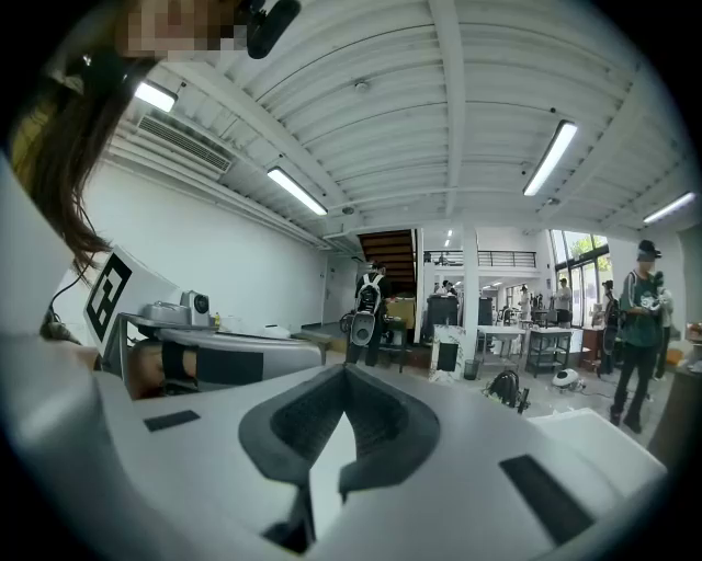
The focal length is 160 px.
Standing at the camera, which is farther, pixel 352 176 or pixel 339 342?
pixel 339 342

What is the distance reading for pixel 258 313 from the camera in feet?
9.205

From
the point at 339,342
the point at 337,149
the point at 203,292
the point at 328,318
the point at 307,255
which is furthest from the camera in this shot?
the point at 328,318

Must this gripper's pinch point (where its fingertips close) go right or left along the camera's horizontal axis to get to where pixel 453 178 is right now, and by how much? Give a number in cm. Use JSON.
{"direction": "right", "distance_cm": 127.8}

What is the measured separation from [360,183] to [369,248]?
6.154 ft

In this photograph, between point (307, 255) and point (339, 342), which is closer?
point (339, 342)

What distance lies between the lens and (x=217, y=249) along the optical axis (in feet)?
6.921

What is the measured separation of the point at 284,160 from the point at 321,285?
10.933 feet

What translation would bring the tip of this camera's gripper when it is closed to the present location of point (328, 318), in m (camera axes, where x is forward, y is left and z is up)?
(4.832, 0.622, -1.024)

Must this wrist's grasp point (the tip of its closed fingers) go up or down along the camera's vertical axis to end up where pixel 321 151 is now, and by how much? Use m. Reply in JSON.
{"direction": "up", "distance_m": 1.610}

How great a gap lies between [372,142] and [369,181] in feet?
2.197

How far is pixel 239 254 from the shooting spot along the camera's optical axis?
2460mm

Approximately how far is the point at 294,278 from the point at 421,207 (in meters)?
3.023

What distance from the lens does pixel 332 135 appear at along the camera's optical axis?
1.405 metres

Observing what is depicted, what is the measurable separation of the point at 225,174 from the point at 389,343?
3.895 m

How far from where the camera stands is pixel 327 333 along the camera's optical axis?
3.743 m

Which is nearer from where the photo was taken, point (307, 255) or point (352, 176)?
point (352, 176)

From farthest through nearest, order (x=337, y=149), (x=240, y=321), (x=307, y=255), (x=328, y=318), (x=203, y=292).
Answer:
(x=328, y=318) → (x=307, y=255) → (x=240, y=321) → (x=203, y=292) → (x=337, y=149)

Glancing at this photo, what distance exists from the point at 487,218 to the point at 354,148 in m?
2.520

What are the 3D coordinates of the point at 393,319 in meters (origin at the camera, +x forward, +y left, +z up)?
(2.631, -0.723, -0.600)

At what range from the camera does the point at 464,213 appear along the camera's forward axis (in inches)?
97.68

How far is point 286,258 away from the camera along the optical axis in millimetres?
3443

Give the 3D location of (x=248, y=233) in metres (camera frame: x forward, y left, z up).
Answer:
(2.588, 1.771, 0.865)

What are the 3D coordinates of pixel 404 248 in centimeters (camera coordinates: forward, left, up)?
(368.5, -127.6, 80.9)

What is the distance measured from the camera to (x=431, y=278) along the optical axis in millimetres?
3696

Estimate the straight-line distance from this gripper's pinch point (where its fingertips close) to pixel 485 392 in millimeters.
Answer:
2365

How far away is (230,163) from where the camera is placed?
149.9cm
